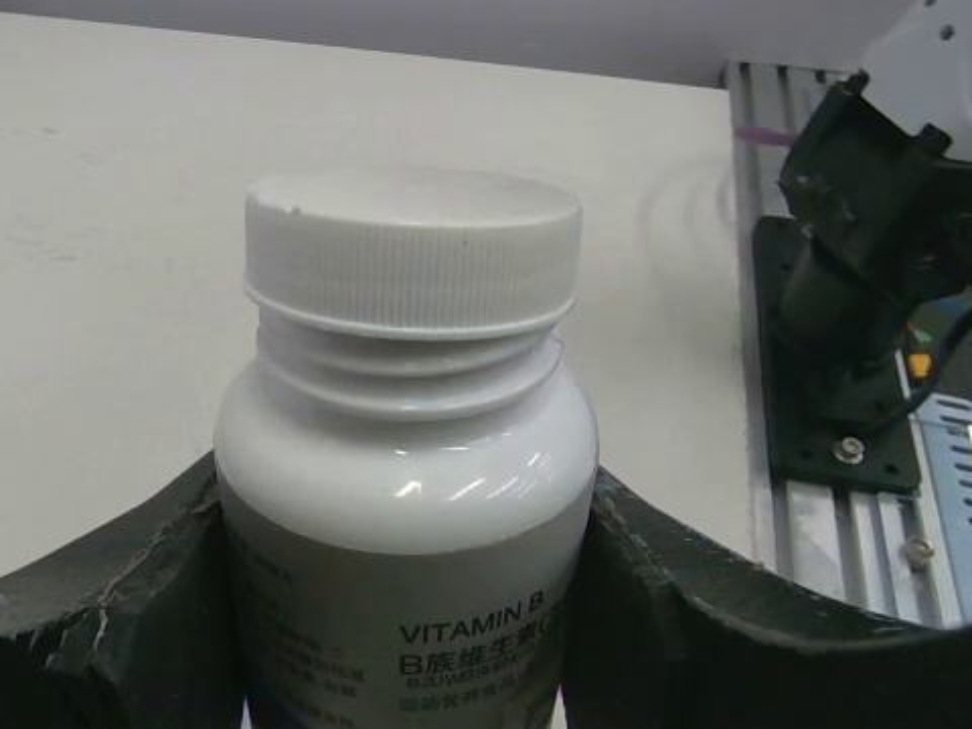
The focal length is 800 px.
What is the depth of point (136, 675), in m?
0.078
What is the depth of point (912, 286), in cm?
35.2
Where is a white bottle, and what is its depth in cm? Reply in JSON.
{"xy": [408, 444], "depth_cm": 8.6}
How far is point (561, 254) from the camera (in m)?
0.085
